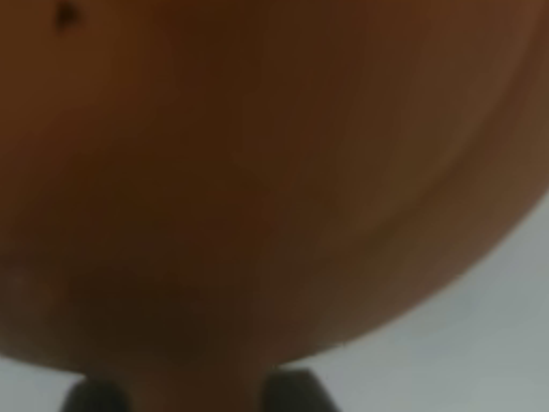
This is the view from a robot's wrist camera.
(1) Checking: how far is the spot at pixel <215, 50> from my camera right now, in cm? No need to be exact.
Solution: 16 centimeters from the camera.
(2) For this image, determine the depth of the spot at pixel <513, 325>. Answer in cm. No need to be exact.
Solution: 18 centimeters.
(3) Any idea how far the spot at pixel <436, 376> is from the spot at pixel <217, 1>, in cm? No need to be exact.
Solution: About 6 centimeters, straight-line.
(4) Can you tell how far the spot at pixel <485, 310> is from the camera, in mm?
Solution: It's roughly 178 millimeters from the lens.
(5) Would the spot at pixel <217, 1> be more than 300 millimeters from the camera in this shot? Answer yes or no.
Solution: no
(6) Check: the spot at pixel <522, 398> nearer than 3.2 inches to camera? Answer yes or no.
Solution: no
